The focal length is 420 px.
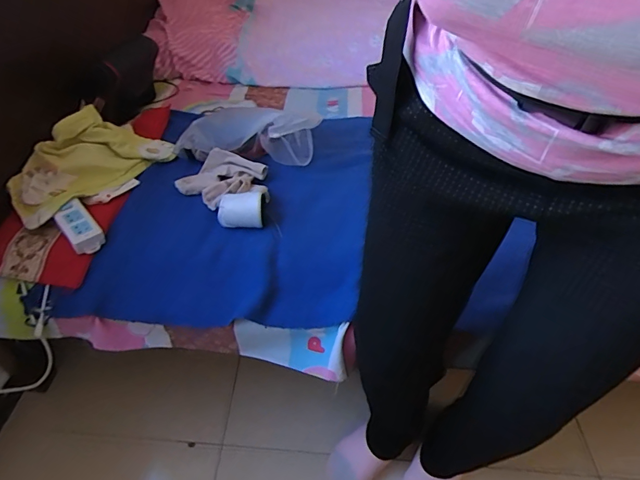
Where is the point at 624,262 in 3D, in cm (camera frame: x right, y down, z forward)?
(27.6, 2.1, 40.6)

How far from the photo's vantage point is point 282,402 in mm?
1052

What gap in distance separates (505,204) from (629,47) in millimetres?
235

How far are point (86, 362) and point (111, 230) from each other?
49.8cm

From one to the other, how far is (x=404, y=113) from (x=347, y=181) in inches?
21.74

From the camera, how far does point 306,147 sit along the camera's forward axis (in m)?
1.050

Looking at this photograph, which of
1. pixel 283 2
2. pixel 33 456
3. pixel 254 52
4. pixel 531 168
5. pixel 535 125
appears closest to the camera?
pixel 535 125

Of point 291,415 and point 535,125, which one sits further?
point 291,415

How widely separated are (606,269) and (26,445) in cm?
122.3

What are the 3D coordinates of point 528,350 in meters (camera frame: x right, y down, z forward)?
(0.230, 0.123, 0.485)

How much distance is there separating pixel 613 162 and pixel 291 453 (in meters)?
0.914

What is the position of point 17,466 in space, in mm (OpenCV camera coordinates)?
(-724, 542, 944)

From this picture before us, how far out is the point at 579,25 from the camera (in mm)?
204

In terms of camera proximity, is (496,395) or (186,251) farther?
(186,251)

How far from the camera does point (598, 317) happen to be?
1.418 ft

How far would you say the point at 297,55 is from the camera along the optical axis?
4.570 feet

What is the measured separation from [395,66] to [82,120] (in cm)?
82.4

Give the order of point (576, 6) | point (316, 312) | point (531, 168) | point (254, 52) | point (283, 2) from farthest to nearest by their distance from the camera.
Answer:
point (283, 2) > point (254, 52) > point (316, 312) > point (531, 168) > point (576, 6)

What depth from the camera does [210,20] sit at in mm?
1502

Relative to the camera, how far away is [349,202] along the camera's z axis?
0.944 meters

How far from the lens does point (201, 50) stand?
4.658 feet

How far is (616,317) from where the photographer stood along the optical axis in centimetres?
42.6

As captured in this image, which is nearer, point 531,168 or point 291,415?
point 531,168
